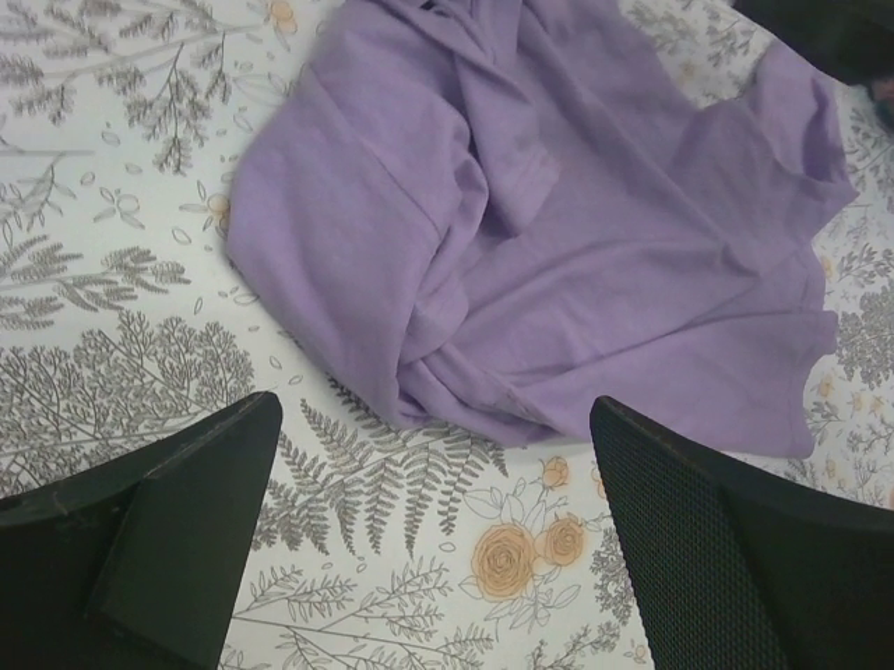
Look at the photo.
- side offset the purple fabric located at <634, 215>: 13 cm right
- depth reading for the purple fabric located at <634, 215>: 36 cm
